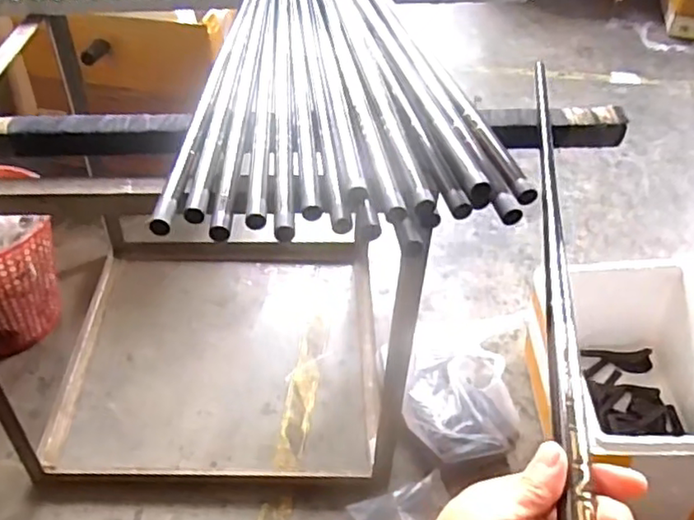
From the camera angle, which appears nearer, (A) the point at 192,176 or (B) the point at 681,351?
(A) the point at 192,176

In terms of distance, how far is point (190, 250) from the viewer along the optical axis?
1251 mm

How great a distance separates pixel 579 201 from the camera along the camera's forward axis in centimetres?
146.6

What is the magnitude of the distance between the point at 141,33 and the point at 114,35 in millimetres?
56

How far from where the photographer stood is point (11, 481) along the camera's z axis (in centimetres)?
91.3

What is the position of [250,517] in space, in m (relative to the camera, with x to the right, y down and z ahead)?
(-0.141, 0.371, 0.901)

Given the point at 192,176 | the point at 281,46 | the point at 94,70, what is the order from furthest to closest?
1. the point at 94,70
2. the point at 281,46
3. the point at 192,176

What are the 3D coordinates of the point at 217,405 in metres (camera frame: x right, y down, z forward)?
(-0.217, 0.241, 1.032)

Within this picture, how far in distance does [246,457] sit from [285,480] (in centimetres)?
7.4

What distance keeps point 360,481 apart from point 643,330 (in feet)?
1.644

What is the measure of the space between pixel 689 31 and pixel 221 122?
6.243 feet

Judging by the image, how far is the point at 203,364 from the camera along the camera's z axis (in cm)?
109.2

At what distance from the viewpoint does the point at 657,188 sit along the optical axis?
60.04 inches

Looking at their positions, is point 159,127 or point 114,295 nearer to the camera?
point 159,127

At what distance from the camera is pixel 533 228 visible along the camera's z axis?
1.406m

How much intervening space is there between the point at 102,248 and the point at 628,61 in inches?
62.87

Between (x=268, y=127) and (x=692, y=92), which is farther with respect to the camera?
(x=692, y=92)

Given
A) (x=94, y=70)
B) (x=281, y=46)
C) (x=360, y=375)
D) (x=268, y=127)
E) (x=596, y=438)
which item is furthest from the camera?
(x=94, y=70)

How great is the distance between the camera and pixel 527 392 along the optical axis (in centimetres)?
108.8

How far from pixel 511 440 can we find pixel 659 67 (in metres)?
1.422

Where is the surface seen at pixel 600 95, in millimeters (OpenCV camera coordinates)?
(682, -447, 1791)

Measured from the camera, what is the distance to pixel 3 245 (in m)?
0.980

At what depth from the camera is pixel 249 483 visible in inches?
37.08
